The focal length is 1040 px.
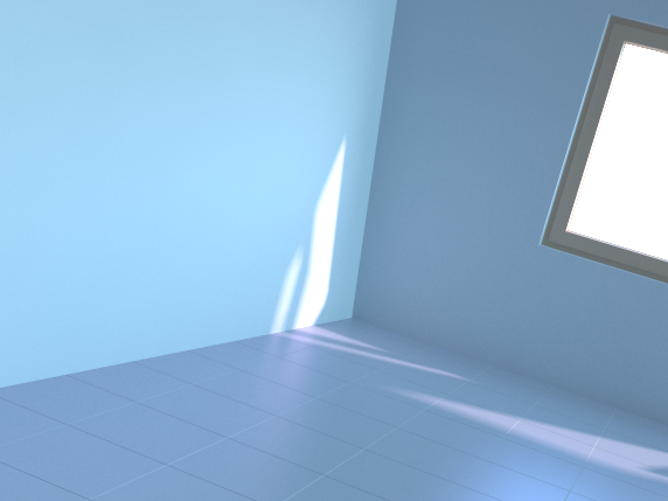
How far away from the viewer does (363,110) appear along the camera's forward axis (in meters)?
5.57

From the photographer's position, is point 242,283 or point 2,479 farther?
point 242,283

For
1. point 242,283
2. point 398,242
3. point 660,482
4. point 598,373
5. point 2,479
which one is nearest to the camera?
point 2,479

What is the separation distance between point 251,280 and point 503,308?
161 centimetres

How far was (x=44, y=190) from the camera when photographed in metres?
3.26

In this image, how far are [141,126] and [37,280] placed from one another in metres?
0.64

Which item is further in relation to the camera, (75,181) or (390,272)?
(390,272)

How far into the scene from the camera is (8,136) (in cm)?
305

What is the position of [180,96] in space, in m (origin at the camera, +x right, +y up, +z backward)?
(-0.55, 0.55, -3.79)

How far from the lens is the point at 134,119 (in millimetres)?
3558

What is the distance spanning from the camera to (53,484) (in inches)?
108

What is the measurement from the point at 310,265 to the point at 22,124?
7.55 ft

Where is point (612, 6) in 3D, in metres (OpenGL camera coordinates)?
(1.45, 1.27, -5.36)

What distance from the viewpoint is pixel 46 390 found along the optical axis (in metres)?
3.42

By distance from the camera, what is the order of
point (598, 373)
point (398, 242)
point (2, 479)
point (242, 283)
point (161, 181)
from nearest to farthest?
point (2, 479) < point (161, 181) < point (242, 283) < point (598, 373) < point (398, 242)

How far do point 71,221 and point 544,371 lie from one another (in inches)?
118

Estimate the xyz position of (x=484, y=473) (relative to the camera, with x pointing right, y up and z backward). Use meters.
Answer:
(0.55, -0.82, -3.74)

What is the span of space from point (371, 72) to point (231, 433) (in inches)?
106

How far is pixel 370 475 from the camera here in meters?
3.40

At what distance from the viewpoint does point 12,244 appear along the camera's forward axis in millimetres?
3200

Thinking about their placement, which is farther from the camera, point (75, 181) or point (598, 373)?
point (598, 373)

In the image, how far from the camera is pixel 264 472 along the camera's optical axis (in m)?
3.19

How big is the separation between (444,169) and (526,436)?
1.83 m
